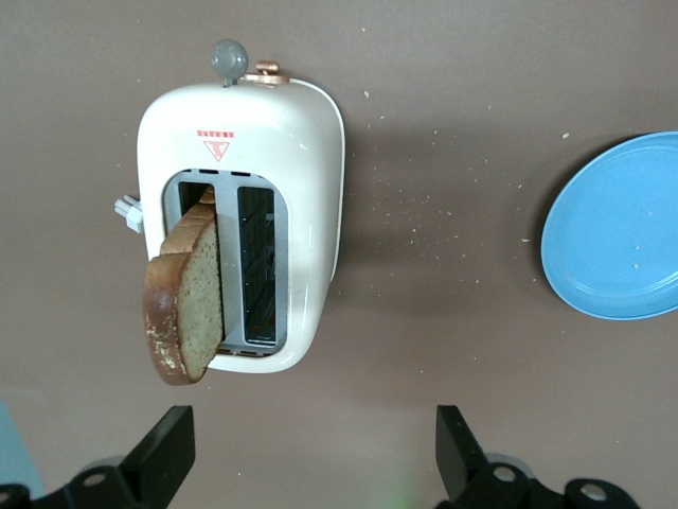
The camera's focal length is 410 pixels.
Operator: How far from the camera would you say the slice at 189,296 is? Roughly is fine.
Robot: It's roughly 10 inches from the lens.
Operator: The surface at 288,454 and the surface at 504,213: which of them is farther from the lens?
Robot: That would be the surface at 288,454.
Operator: For this image, determine the depth of the surface at 108,445. Roughly is fine.
Robot: The camera is 25 inches from the surface at 108,445.
Operator: Please estimate how far the slice at 189,296 lies from the surface at 28,267. Roughly is fine.
Robot: Around 15 inches, point to point.
Operator: How far away does the surface at 28,267 sit from the point where this was shot? Roughly is fine.
Robot: The surface at 28,267 sits about 20 inches away.
Operator: In three-dimensional space, how far apart are the surface at 173,72 and the surface at 213,242? Roughly is fine.
Robot: About 8 inches, straight-line.
